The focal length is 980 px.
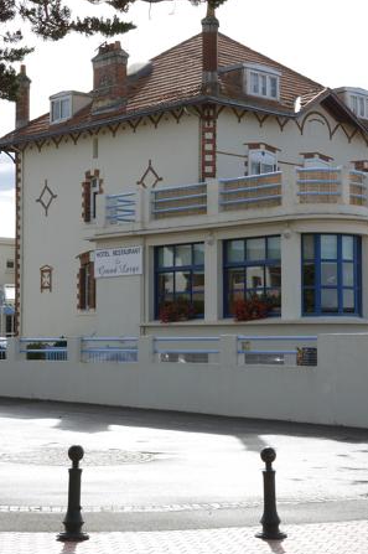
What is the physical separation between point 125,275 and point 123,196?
8.29ft

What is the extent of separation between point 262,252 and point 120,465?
1428 centimetres

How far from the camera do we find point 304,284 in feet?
88.1

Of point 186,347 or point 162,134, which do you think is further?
point 162,134

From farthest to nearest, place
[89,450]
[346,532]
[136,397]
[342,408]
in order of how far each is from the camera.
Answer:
1. [136,397]
2. [342,408]
3. [89,450]
4. [346,532]

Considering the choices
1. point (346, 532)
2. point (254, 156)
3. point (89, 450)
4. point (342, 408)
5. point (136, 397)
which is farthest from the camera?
point (254, 156)

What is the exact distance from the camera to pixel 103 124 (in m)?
34.9

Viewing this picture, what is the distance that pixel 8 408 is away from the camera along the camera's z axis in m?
25.3

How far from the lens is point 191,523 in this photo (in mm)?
9967

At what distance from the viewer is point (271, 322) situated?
26883 mm

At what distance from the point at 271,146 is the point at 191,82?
3.53m

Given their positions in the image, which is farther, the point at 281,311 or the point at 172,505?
the point at 281,311

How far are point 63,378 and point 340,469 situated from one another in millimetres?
14298

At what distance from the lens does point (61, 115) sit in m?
38.4

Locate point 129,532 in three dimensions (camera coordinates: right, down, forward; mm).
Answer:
(-524, 2455, 9489)

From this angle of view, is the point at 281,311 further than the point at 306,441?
Yes

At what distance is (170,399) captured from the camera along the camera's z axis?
24.6 m

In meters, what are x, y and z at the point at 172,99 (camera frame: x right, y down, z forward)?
(-0.37, -5.92, 32.81)

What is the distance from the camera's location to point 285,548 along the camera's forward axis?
8759 mm

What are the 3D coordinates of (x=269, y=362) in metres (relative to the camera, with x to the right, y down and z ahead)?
(1.98, 1.98, 22.76)

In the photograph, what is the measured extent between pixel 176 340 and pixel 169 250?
609 cm

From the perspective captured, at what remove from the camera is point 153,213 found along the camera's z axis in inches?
1193

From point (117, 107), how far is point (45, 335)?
30.2ft
